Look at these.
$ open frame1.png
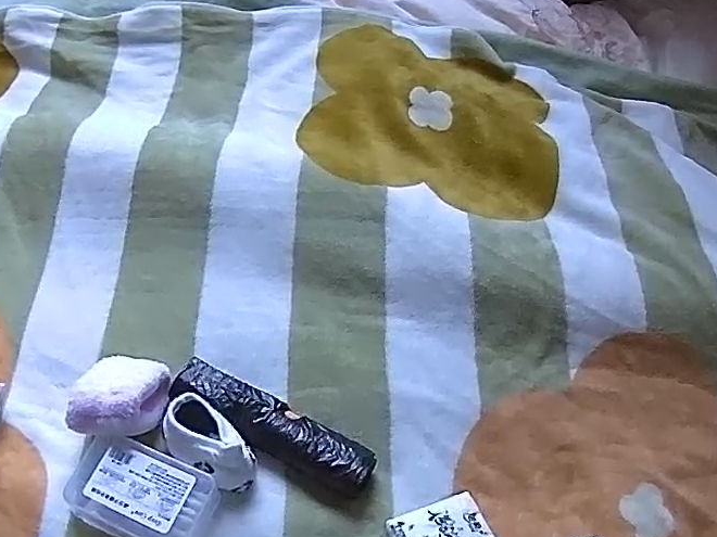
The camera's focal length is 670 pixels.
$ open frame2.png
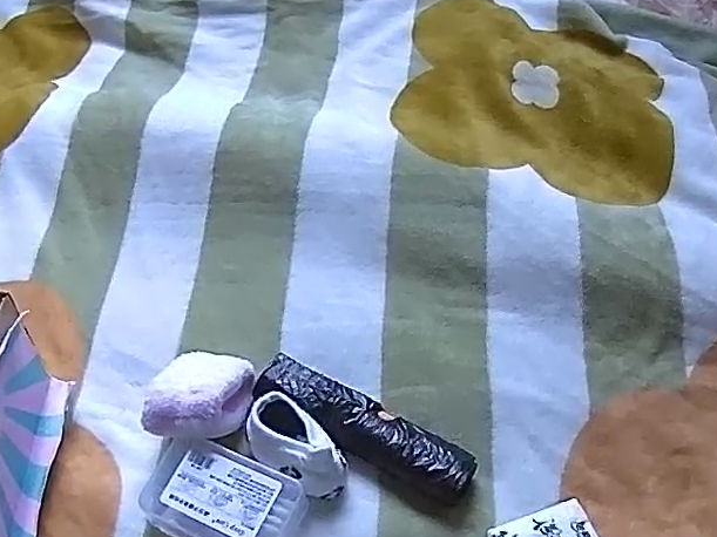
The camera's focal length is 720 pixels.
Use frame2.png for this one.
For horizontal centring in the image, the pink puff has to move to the right.
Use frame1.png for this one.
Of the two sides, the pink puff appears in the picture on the left.
